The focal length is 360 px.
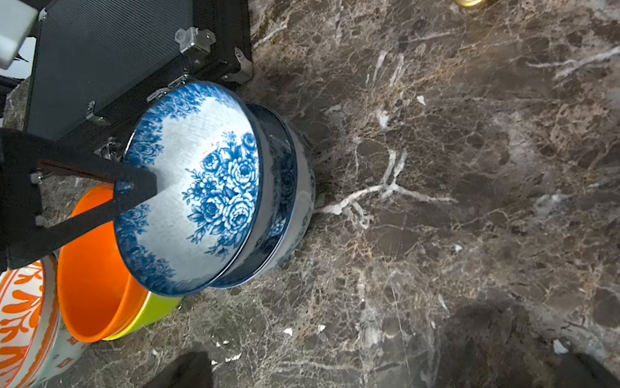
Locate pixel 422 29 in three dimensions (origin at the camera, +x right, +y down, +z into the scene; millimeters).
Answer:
(82, -111, 240)

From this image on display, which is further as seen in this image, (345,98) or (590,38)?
(345,98)

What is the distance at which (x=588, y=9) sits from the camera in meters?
0.17

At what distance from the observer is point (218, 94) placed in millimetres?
228

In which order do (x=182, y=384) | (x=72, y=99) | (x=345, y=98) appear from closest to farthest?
(x=182, y=384), (x=345, y=98), (x=72, y=99)

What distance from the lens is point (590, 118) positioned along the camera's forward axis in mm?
167

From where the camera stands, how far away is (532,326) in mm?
175

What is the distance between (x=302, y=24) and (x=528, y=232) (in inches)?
9.74

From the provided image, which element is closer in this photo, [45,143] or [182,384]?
[182,384]

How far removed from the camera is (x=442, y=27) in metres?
0.23

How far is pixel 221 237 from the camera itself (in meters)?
0.25

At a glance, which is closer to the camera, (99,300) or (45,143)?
(45,143)

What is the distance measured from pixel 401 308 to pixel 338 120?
13.6 cm

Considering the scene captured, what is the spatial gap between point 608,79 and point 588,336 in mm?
126

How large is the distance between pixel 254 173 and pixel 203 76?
13.8 centimetres

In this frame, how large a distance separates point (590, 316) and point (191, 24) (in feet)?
1.09

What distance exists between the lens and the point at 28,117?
0.47 m

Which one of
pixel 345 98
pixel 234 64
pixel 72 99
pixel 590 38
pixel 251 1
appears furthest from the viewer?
pixel 72 99

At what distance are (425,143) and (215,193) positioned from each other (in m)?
0.15

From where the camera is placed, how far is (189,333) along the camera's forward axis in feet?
1.13

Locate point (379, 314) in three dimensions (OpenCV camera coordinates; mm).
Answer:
(46, 71, 231)

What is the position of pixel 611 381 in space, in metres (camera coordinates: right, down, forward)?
(0.066, 0.039, 0.070)

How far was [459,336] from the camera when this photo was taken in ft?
0.65
